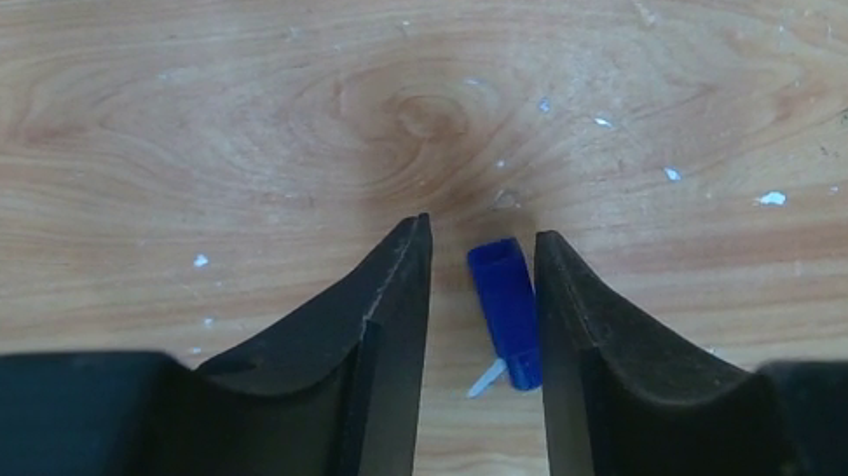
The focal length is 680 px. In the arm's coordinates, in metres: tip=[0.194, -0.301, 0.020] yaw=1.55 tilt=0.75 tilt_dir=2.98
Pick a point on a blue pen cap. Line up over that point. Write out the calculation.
Blue pen cap: at (505, 306)
Spot straight below the gripper: (478, 238)
Error right in the image ≈ 0.005 m
Error up in the image ≈ -0.013 m
Image right, in the arm's axes = (cos(yaw), sin(yaw)) = (cos(1.55), sin(1.55)) = (0.021, 1.000)
Image up, in the arm's axes = (-sin(yaw), cos(yaw)) = (-1.000, 0.021)
Move = error right × image right + error up × image up = 0.005 × (0.021, 1.000) + (-0.013) × (-1.000, 0.021) = (0.013, 0.005) m
Target = tip + move = (0.194, -0.301) + (0.013, 0.005) = (0.207, -0.296) m
Length of the move = √(0.013² + 0.005²) = 0.014 m
Lined up before the move (within 0.02 m)? 0.014 < 0.02, so yes
